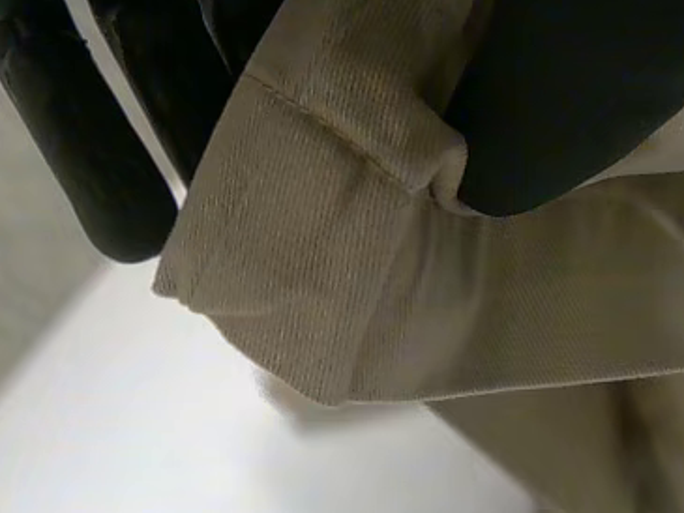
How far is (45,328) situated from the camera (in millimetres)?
712

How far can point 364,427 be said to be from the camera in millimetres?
356

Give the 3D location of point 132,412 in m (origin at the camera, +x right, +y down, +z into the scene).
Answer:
(-0.144, 0.107, 0.501)

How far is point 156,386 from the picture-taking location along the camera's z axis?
502 millimetres

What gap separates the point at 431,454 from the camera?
12.73 inches

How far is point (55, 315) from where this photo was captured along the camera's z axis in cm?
71.5

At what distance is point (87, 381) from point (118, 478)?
0.141 metres

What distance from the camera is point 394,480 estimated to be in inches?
12.84

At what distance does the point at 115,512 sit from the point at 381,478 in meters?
0.194

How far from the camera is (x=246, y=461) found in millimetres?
392

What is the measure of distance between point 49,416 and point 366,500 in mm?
353

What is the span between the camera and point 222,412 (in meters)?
0.435

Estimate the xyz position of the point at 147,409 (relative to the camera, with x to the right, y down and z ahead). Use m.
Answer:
(-0.131, 0.102, 0.491)

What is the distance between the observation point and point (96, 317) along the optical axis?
652 mm

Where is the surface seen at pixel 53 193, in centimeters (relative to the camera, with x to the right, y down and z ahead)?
(-27.5, -6.0, 69.3)
